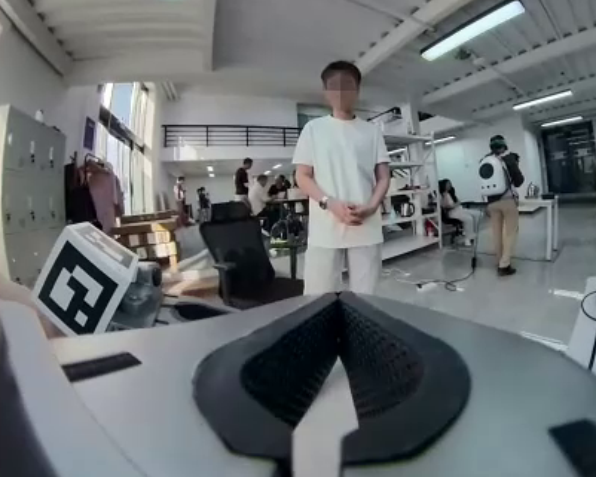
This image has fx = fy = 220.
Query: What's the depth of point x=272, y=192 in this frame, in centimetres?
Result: Its depth is about 492.6cm.
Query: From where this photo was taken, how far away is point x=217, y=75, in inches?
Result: About 92.4in.
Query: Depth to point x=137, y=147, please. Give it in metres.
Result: Maybe 5.468m.
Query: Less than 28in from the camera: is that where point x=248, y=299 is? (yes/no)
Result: No
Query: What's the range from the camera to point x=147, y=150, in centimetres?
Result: Approximately 593.9cm.
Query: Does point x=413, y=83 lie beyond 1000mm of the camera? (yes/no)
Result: Yes
